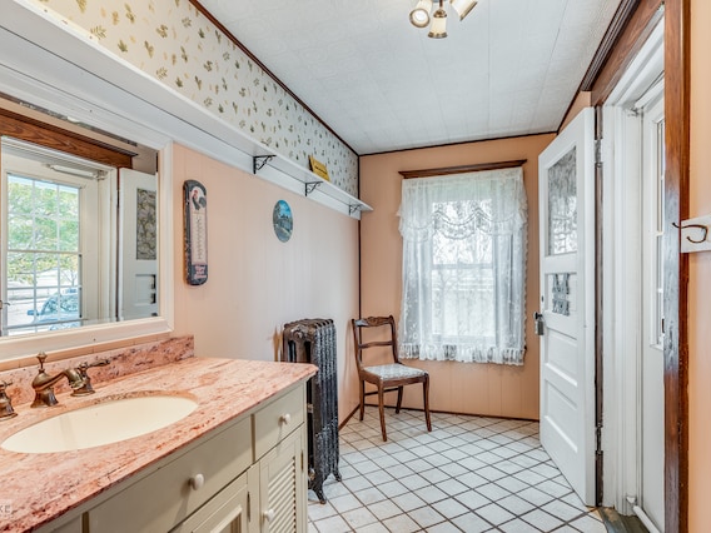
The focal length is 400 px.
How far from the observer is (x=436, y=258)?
357cm

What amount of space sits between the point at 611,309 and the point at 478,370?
1.62 meters

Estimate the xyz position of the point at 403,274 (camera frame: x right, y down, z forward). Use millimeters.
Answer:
(435, 74, 3643)

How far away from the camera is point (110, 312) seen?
132cm

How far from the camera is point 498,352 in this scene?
3.39 metres

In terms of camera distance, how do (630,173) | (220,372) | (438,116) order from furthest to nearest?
(438,116), (630,173), (220,372)

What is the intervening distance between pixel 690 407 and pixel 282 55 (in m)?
2.21

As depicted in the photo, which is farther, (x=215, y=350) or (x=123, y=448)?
(x=215, y=350)

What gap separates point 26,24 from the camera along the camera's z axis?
2.97ft

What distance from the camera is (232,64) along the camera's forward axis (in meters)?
1.90

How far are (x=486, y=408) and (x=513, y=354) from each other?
0.55 m

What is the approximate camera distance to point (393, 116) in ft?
9.67

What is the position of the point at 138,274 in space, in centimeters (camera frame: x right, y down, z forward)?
(-81, 3, 143)

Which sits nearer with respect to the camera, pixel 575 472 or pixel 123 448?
pixel 123 448

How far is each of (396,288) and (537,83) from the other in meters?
1.98

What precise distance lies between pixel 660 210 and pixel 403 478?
1987 mm

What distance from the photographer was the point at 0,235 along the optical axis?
1009mm

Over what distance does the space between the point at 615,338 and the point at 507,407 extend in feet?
5.38

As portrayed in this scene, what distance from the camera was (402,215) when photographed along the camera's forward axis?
12.0ft

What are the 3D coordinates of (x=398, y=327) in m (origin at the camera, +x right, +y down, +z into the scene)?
(0.40, 0.57, 3.71)

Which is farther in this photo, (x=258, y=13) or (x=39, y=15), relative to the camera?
(x=258, y=13)

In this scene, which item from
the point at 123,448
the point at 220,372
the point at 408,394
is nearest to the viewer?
the point at 123,448

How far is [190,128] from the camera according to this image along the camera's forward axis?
1.62 metres
